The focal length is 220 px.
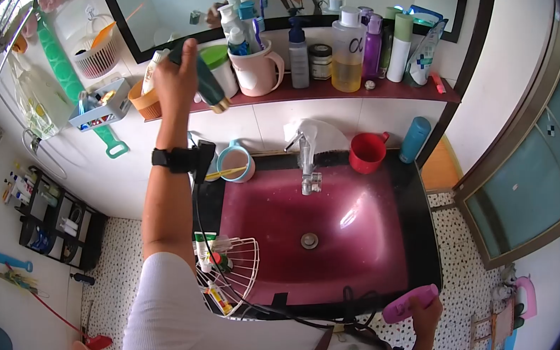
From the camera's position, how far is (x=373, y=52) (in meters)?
0.364

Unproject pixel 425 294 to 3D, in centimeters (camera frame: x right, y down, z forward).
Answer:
(32.1, 26.2, 34.3)

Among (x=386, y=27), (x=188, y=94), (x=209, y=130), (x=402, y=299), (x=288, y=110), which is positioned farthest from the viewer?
(x=209, y=130)

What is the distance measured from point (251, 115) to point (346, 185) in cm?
36.4

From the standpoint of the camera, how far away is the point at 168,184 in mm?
280

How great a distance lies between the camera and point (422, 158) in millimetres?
709

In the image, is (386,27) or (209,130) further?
(209,130)

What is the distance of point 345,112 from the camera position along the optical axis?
0.587 m

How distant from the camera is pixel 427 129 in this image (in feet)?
1.696

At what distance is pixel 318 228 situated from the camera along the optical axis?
0.709m

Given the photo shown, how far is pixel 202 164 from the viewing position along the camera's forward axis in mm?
342

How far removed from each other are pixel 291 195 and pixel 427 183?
50.30 inches

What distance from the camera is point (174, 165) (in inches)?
11.40

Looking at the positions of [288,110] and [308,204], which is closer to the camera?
[288,110]

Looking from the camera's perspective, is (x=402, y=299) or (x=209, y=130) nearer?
(x=402, y=299)

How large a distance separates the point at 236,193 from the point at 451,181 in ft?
5.203

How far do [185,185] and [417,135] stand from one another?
599mm

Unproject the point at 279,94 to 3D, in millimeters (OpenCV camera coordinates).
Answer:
(-1, -167, 429)

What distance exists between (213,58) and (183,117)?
0.521 feet

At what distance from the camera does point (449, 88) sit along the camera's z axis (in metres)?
0.401

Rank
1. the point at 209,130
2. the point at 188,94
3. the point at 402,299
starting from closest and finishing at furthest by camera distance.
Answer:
the point at 188,94, the point at 402,299, the point at 209,130

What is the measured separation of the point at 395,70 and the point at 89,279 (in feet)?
7.573

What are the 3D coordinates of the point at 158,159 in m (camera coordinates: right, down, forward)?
(-0.173, -0.022, 0.275)
